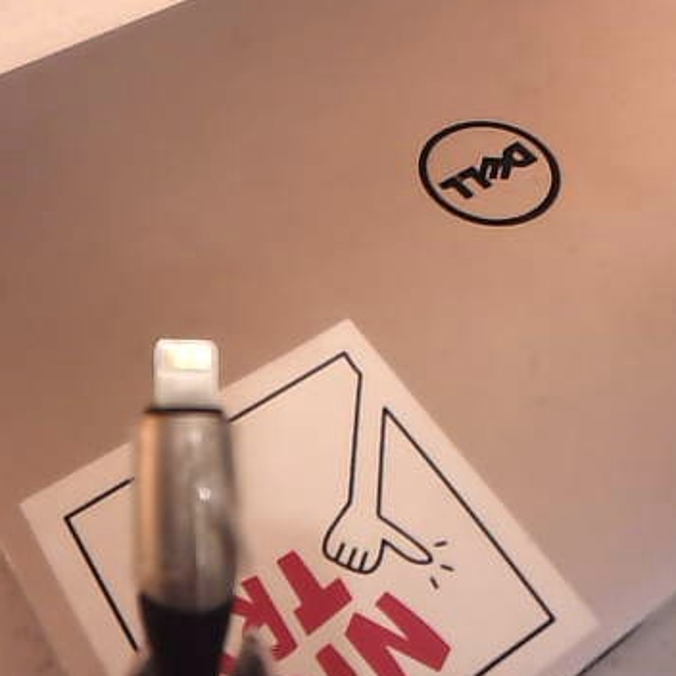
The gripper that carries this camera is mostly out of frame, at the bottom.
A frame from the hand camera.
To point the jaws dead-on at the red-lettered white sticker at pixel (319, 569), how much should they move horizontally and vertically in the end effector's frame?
right: 1.5 cm; down: 5.9 cm
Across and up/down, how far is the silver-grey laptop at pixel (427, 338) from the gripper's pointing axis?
right: 4.3 cm; down: 3.1 cm
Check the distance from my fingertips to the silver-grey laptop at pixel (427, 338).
~13.7 cm
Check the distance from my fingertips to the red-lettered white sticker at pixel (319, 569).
~9.6 cm
